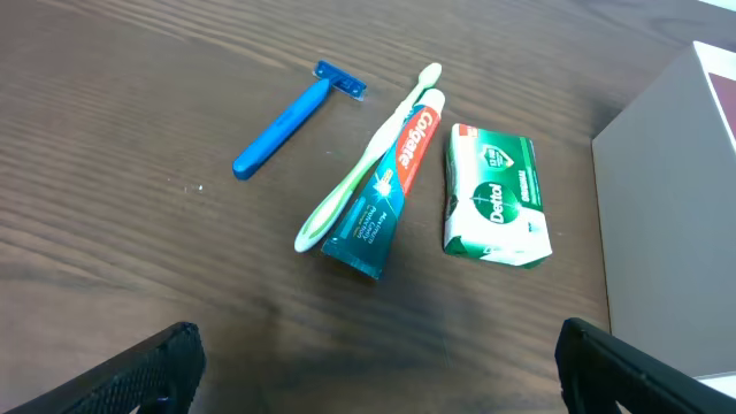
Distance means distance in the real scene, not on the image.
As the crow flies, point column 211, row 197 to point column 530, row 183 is 19 cm.
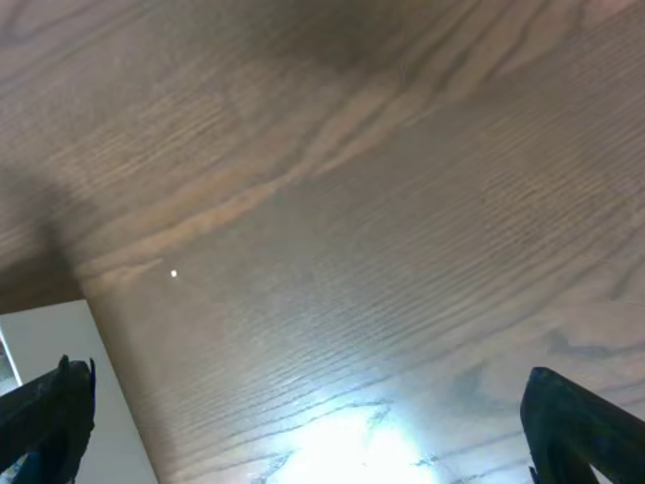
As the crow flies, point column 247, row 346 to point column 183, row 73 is 23 cm.
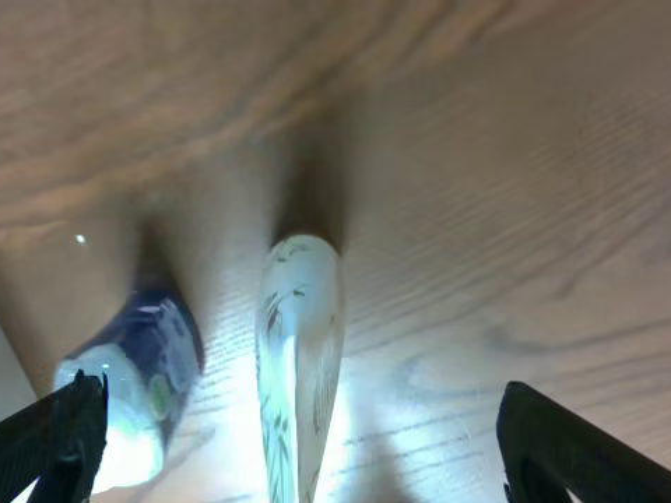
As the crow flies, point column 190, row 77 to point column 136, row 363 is 17 cm.
